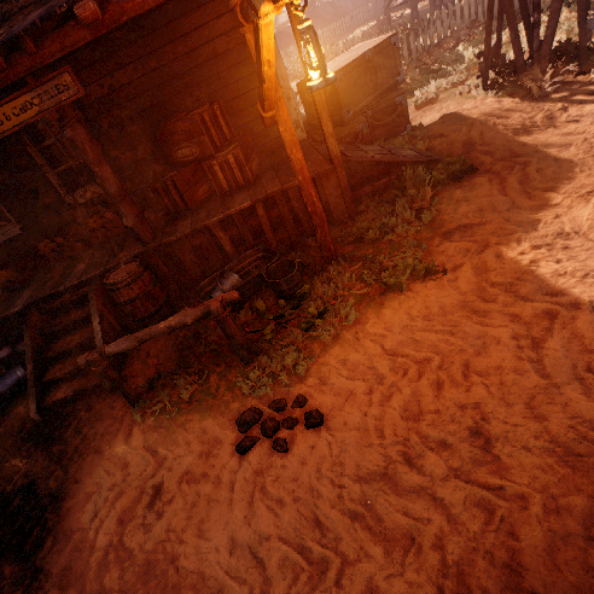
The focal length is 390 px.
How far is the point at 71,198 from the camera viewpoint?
7072 millimetres

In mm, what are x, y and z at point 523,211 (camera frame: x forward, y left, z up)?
(5054, -2762, 1016)

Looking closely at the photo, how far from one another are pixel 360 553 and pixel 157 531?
1796 mm

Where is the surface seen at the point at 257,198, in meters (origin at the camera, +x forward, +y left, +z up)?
(5.80, 0.60, 1.42)

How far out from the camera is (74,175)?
24.6 feet

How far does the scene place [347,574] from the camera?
249 centimetres

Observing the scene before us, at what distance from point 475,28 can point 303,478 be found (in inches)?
574

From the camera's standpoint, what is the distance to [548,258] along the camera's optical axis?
4.24m

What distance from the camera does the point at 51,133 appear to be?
21.6ft

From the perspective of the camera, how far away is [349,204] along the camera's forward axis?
626 cm

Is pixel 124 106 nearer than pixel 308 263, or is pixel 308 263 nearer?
pixel 308 263

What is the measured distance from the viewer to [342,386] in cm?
380

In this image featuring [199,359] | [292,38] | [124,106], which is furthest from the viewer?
[292,38]

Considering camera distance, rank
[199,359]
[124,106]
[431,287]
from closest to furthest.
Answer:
[431,287] → [199,359] → [124,106]

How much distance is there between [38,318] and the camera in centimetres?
578

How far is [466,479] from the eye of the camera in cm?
276

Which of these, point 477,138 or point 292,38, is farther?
point 292,38

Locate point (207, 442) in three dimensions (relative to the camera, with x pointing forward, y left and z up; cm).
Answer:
(381, 93, -151)

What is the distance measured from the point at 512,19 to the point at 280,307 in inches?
282

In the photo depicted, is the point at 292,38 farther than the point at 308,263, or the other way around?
the point at 292,38

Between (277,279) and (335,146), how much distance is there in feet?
6.80

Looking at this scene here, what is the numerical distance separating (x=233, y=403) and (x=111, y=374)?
146 centimetres

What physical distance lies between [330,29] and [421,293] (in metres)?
30.9
